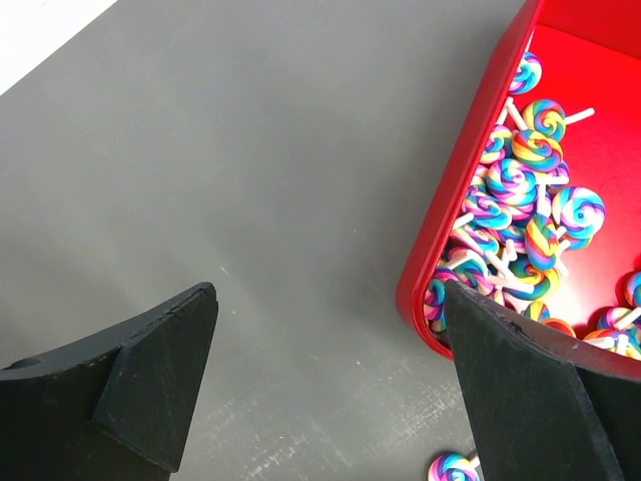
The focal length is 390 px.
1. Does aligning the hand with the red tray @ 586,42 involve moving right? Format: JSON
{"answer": true}
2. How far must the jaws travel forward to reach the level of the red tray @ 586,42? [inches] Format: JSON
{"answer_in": 5.6}
